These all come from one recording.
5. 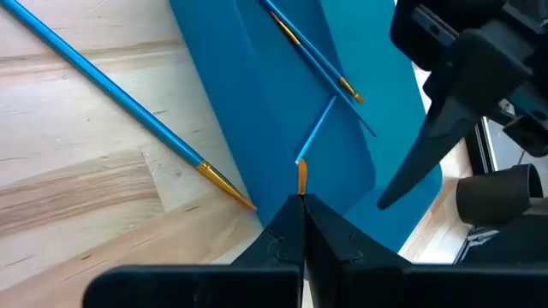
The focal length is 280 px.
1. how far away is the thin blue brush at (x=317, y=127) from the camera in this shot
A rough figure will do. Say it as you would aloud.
twenty-six centimetres
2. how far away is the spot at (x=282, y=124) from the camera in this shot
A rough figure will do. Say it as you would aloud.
twenty-three centimetres
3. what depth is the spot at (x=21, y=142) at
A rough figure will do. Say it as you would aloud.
thirteen centimetres
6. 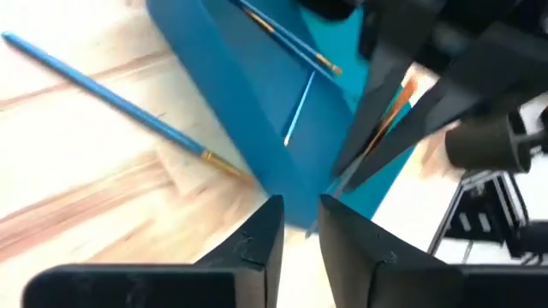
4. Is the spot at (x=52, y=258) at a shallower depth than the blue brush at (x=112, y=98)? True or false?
true
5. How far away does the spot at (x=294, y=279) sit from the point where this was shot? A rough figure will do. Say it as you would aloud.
twenty-six centimetres
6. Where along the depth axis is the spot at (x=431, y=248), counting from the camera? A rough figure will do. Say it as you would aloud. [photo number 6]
forty-two centimetres
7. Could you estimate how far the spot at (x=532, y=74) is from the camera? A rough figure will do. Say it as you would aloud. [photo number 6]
nine centimetres
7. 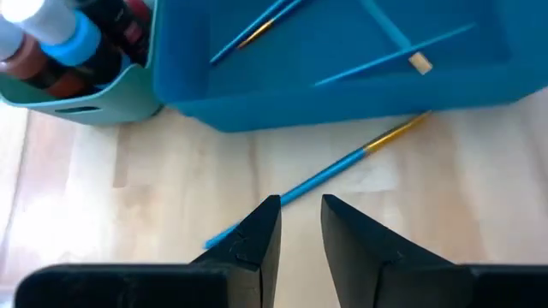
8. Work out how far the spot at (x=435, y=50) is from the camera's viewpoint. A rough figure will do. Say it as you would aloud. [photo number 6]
thirteen centimetres
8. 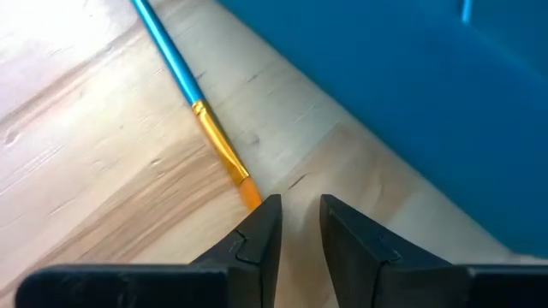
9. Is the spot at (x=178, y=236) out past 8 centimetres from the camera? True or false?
true
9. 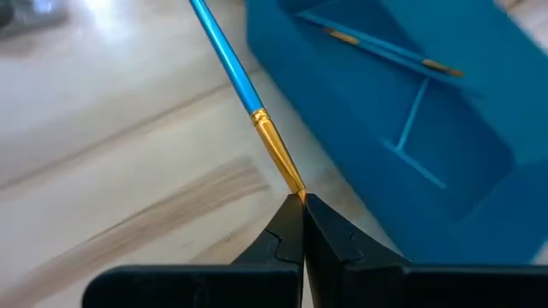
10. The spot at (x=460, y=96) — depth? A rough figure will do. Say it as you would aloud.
twenty-seven centimetres
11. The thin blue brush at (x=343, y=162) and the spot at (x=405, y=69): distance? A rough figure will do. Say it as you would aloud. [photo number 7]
nine centimetres
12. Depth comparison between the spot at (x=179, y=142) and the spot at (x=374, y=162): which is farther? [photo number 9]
the spot at (x=179, y=142)
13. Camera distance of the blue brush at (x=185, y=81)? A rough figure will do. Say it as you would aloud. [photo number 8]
twelve centimetres
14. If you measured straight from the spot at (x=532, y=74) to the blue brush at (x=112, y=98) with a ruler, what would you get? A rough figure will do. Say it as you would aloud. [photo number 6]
twenty-two centimetres
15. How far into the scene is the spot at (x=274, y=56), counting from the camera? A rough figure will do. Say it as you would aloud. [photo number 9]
twenty-one centimetres
